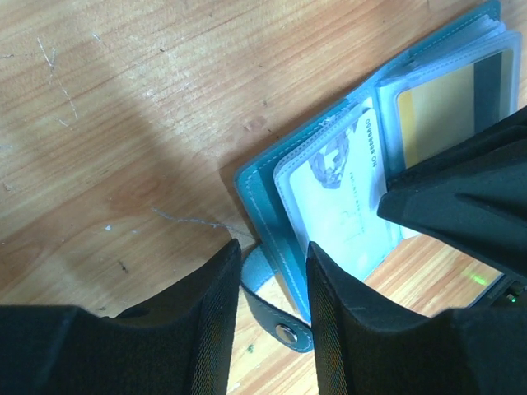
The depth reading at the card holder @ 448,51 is 16 cm.
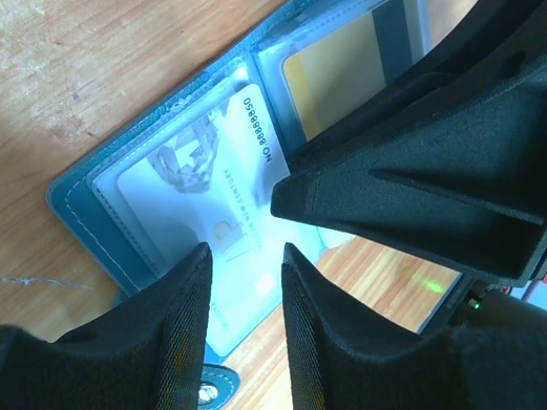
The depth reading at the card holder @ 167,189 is 14 cm.
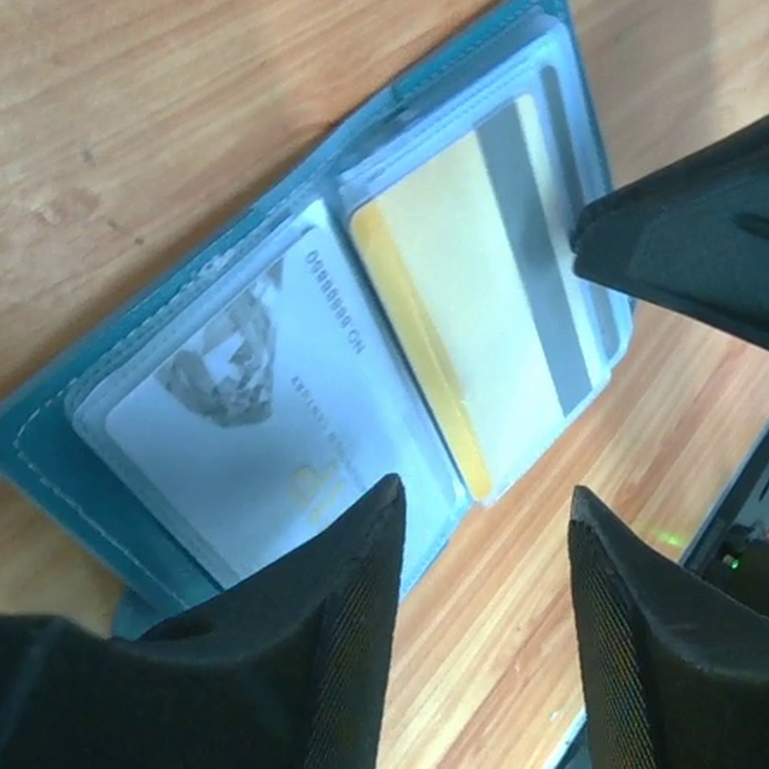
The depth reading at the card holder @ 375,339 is 16 cm.
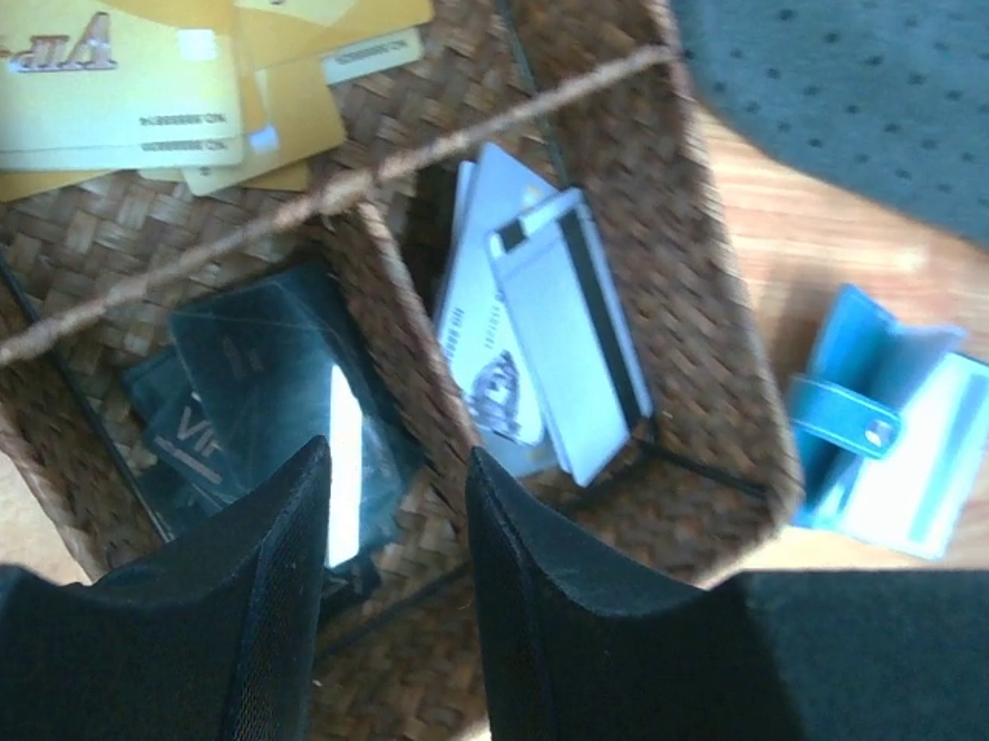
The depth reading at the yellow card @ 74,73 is 20 cm.
